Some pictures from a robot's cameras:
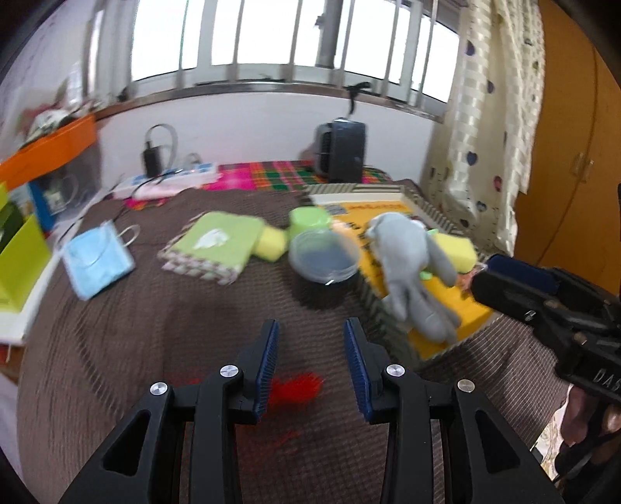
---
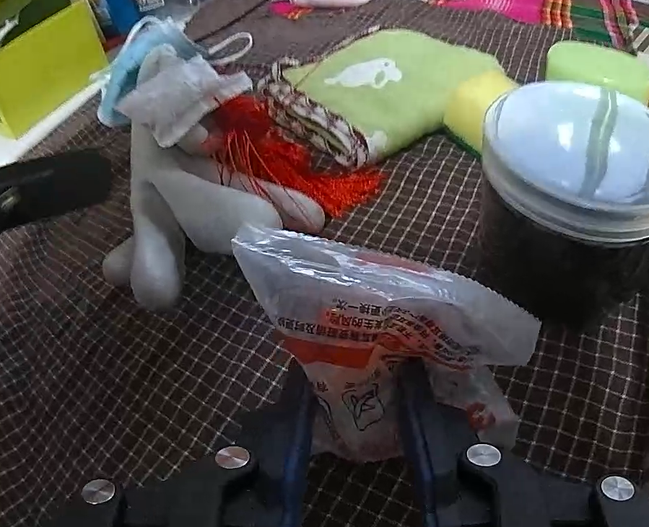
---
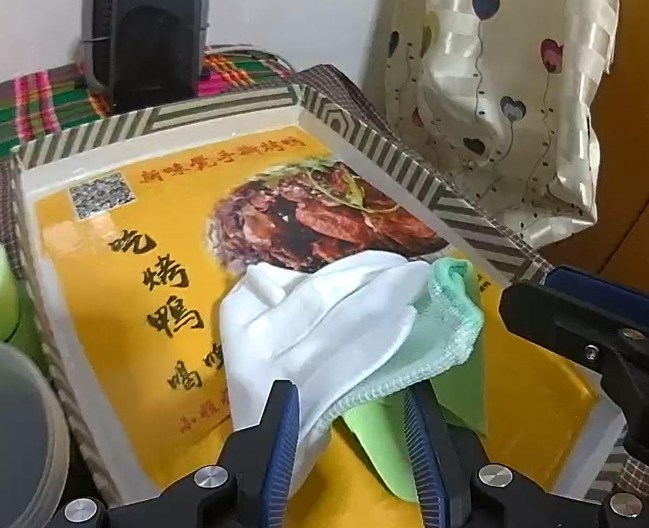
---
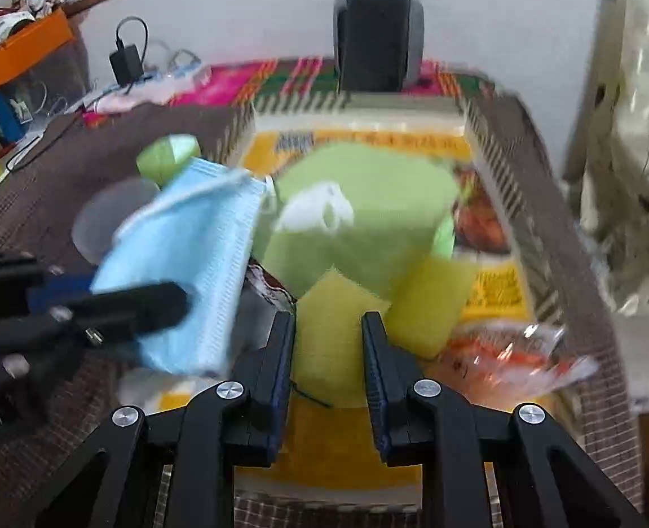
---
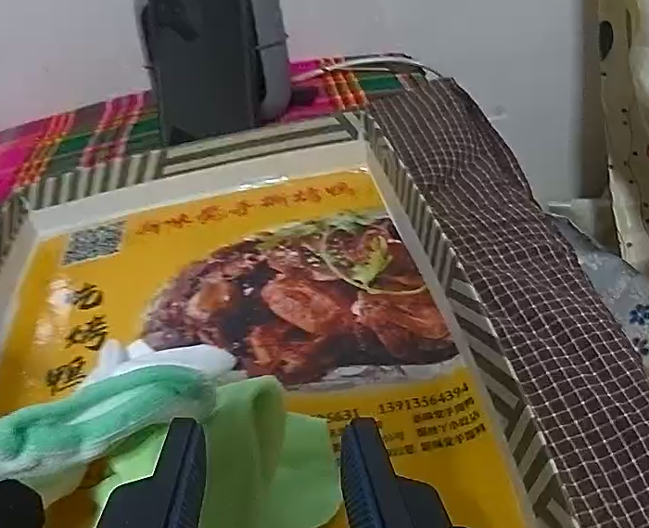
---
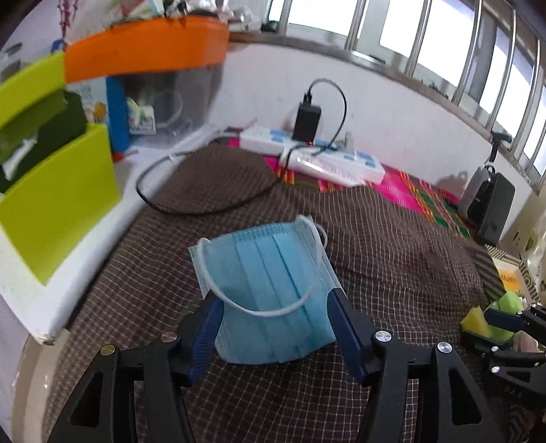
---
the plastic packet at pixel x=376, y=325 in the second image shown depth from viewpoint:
99mm.
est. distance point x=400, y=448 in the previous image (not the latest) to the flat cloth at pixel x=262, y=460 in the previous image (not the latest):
61mm.
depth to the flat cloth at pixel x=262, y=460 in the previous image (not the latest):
154mm.
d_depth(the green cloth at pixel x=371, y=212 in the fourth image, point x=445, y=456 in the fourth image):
102mm.
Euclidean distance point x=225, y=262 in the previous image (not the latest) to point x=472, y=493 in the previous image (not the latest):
169mm.
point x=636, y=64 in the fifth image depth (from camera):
442mm.
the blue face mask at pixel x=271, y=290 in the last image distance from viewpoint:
114mm.
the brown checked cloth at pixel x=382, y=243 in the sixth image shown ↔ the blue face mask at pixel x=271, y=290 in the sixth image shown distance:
158mm.
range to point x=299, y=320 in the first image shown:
240mm.
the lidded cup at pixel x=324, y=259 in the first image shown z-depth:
226mm.
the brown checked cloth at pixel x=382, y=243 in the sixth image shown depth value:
217mm.
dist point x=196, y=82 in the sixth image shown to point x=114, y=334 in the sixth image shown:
403mm.
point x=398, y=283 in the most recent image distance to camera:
187mm.
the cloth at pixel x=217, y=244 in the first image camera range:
281mm.
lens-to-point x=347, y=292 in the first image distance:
257mm.
